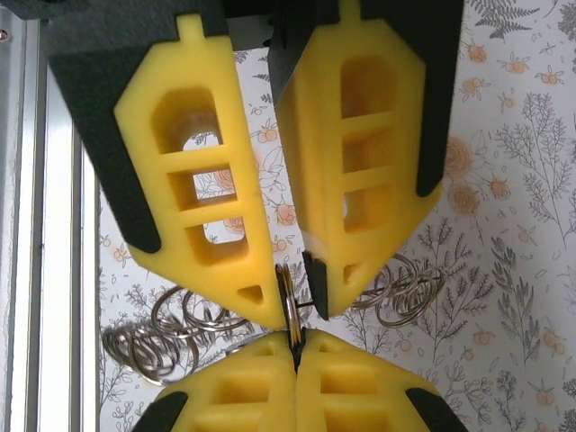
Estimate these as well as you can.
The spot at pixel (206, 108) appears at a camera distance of 6.5 cm.
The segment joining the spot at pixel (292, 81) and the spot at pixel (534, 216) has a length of 33.0 cm.
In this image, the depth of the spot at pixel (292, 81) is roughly 8.0 cm.
